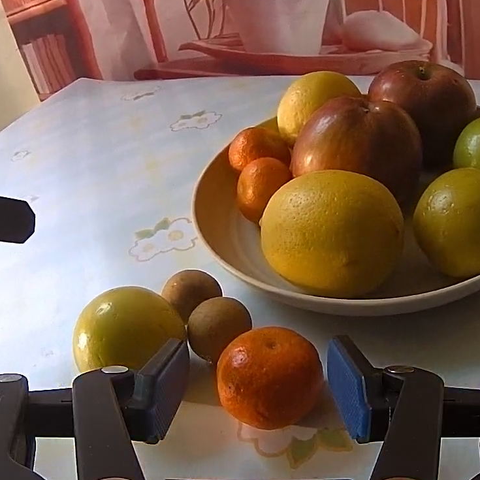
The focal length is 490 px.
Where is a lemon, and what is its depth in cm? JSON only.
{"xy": [330, 228], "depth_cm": 19.2}
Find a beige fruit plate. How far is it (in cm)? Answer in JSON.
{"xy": [213, 193], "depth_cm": 28.6}
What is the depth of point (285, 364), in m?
0.17
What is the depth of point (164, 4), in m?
0.64
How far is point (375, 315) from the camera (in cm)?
19.5
